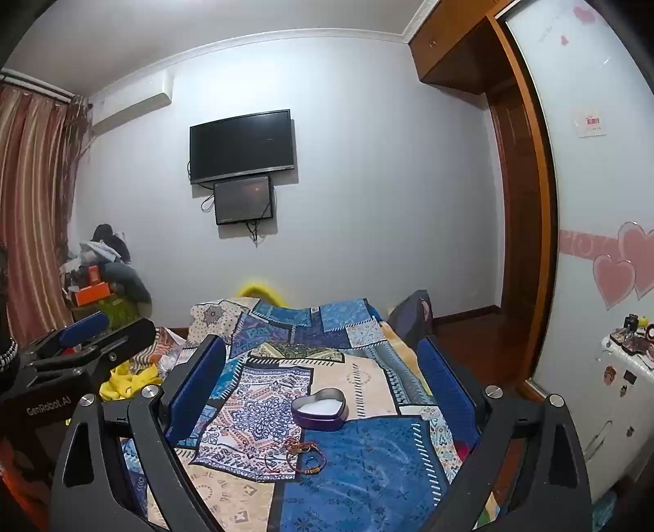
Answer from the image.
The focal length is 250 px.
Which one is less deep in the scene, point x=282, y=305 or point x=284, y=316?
Looks like point x=284, y=316.
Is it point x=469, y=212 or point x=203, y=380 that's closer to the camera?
The nearer one is point x=203, y=380.
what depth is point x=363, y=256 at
Maybe 171.8 centimetres.
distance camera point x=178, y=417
6.9 centimetres or so.
